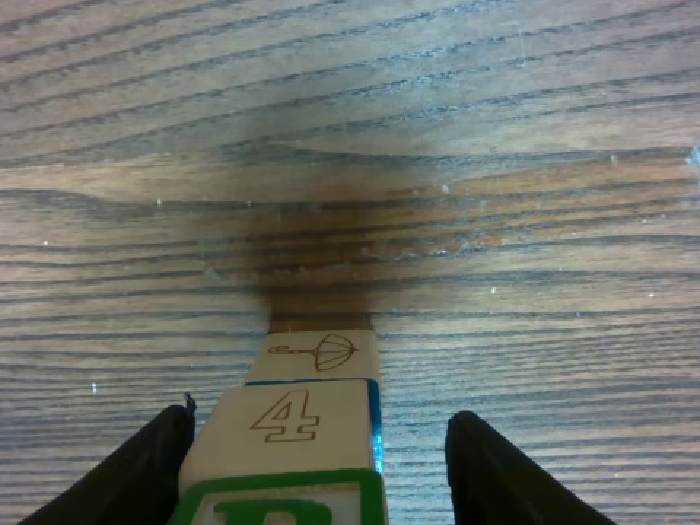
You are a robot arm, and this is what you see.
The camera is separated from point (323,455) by 8 cm.
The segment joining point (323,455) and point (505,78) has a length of 10 cm.
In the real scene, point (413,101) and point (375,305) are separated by 5 cm, point to point.
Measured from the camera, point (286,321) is 13 cm away.
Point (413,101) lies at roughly 12 cm from the camera.
